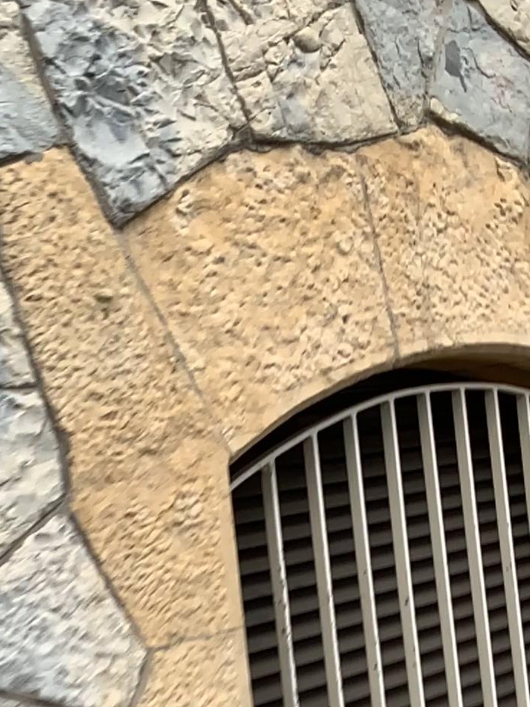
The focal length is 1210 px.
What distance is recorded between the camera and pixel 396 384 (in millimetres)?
2334

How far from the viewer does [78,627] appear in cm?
161

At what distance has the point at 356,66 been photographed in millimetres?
2162

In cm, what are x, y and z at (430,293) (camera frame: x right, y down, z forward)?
(30, -11, 224)

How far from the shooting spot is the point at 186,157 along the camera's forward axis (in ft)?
6.12

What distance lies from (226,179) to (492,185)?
73 centimetres

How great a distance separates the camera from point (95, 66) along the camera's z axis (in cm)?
175

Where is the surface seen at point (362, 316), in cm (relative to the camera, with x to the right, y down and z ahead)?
(17, -6, 210)

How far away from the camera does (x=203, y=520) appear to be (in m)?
1.79

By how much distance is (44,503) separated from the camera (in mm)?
1596

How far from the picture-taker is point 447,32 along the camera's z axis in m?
2.39

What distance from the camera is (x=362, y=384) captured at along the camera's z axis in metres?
2.25

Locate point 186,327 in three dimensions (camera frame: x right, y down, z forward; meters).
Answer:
(-0.12, -0.04, 1.82)
